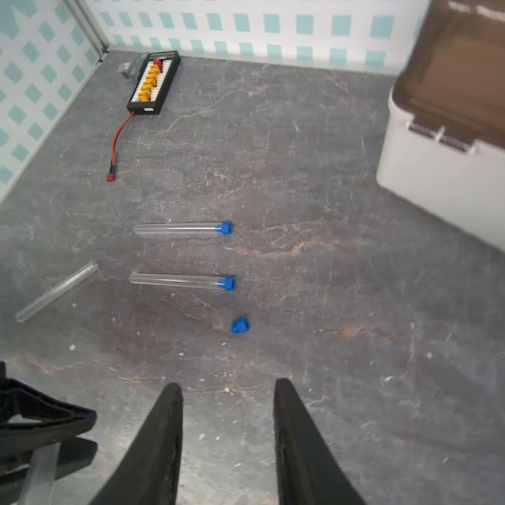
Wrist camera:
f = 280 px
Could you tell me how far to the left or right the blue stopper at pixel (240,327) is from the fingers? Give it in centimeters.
1.7 cm right.

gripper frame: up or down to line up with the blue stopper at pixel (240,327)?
Shift down.

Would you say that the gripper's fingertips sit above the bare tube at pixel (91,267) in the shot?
No.

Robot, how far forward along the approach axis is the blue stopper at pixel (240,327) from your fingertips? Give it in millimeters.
206 mm forward.

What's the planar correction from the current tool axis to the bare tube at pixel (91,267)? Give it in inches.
Go 8.6 in left and 5.8 in down.

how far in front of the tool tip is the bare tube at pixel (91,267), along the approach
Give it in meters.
Estimated 0.330 m.

